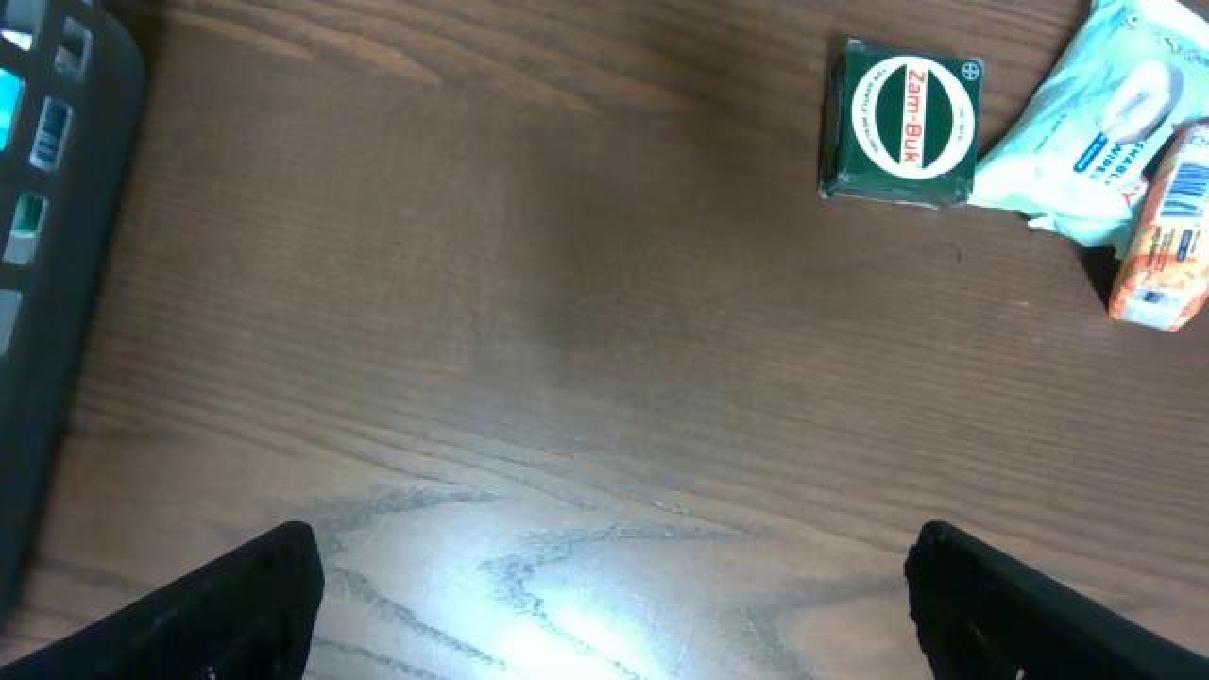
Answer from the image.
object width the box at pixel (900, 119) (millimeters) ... 63
